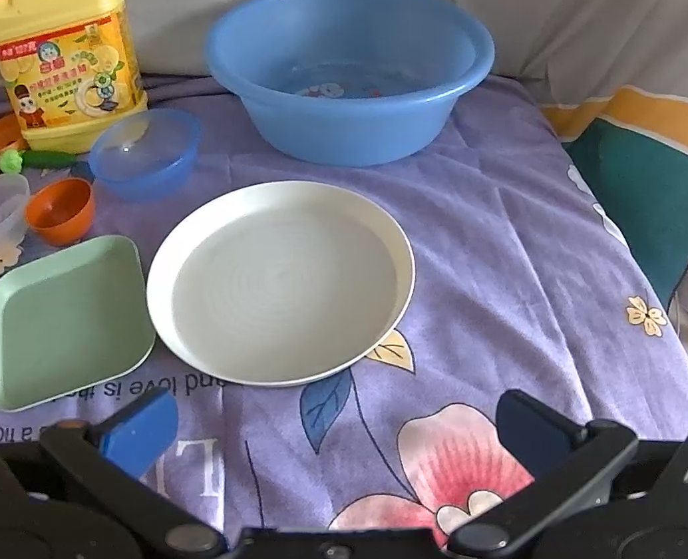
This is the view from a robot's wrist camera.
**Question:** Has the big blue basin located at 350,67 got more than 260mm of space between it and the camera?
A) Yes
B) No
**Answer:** A)

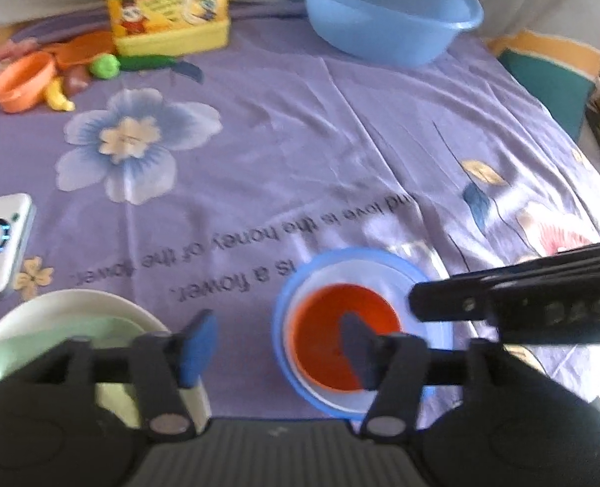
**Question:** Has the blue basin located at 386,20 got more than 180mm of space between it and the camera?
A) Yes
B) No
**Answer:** A)

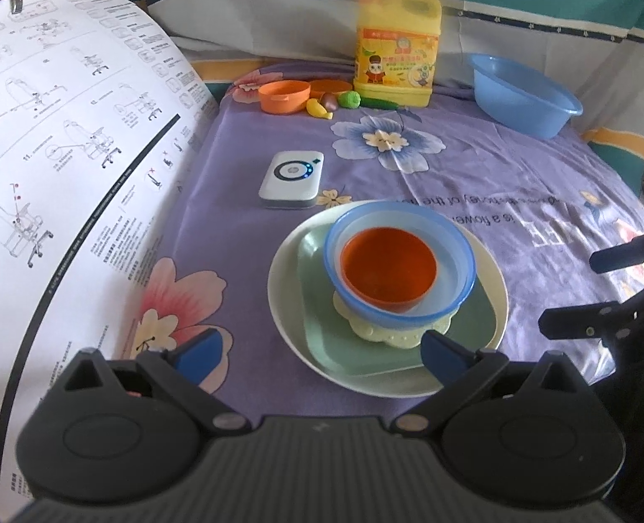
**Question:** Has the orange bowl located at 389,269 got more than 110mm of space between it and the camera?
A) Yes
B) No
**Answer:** A)

